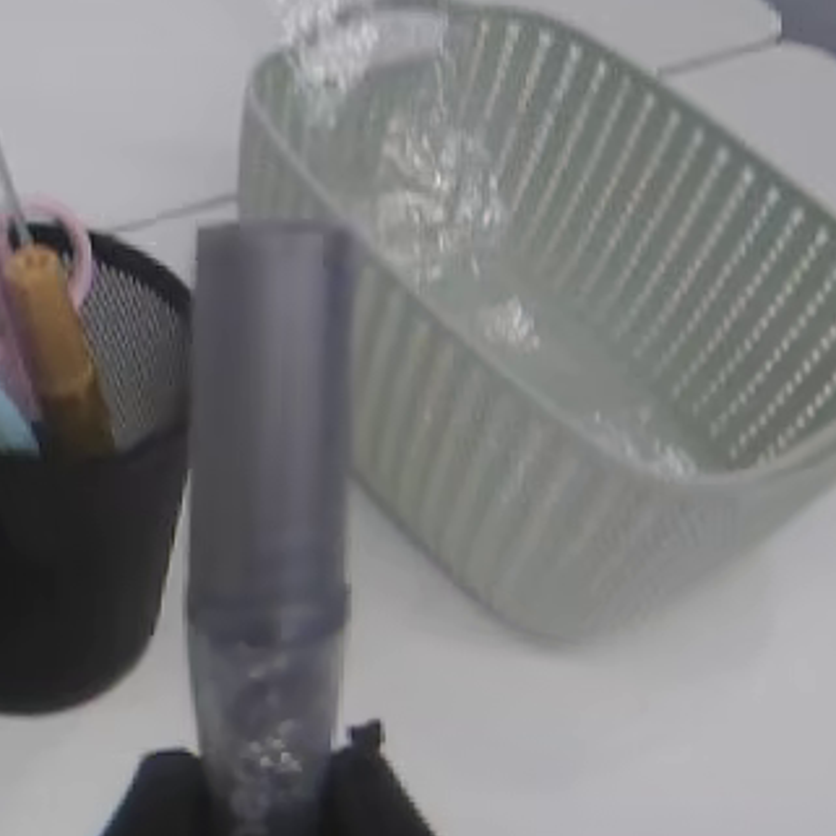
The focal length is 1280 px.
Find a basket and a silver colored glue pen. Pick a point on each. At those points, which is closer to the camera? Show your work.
Basket: at (631, 345), depth ≈ 47.8 cm
Silver colored glue pen: at (277, 279), depth ≈ 9.5 cm
Depths: 9.5 < 47.8
Closer: silver colored glue pen
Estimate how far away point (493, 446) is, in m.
0.35
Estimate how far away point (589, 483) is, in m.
0.33
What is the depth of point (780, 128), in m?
0.62
